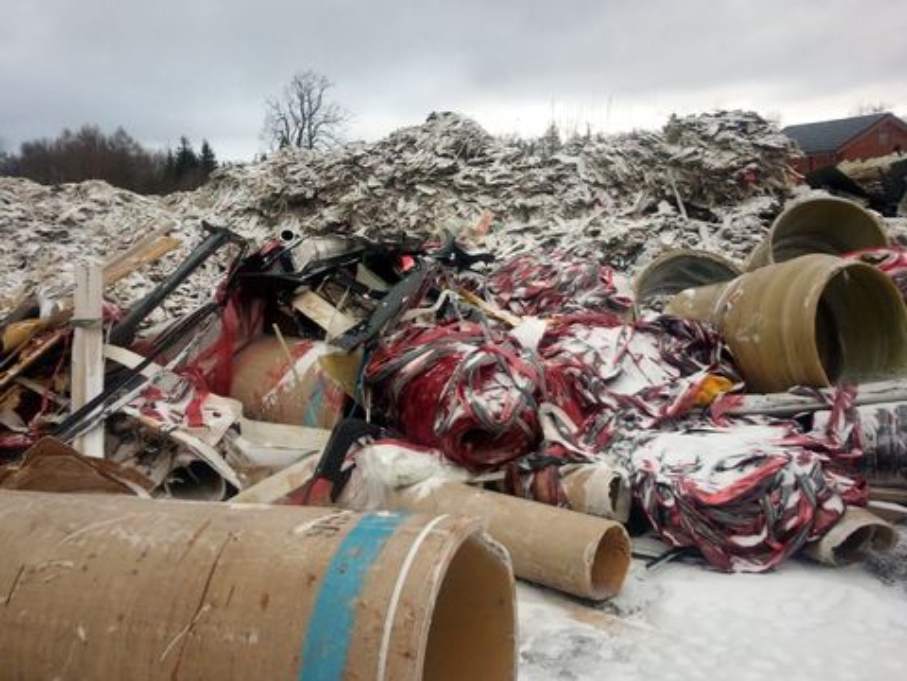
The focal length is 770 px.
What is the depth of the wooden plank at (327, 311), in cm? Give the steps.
Opposite edges: (293, 297), (345, 331)
Physical size ≈ 37.0 cm
Apparent size = √((345 - 293)² + (331 - 297)²) = 62 px
Depth = focal length · physical size / apparent size = 770 · 37.0 / 62 = 459.5 cm
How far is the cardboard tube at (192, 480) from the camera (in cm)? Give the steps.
Opposite edges: (164, 484), (227, 488)
Physical size ≈ 30.7 cm
Apparent size = √((227 - 164)² + (488 - 484)²) = 63 px
Depth = focal length · physical size / apparent size = 770 · 30.7 / 63 = 375.2 cm
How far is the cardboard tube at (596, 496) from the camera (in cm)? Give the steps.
Opposite edges: (561, 488), (629, 488)
Physical size ≈ 28.9 cm
Apparent size = 629 - 561 = 68 px
Depth = focal length · physical size / apparent size = 770 · 28.9 / 68 = 327.2 cm
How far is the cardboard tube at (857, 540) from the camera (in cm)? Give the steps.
Opposite edges: (810, 545), (895, 545)
Physical size ≈ 32.8 cm
Apparent size = 895 - 810 = 85 px
Depth = focal length · physical size / apparent size = 770 · 32.8 / 85 = 297.1 cm
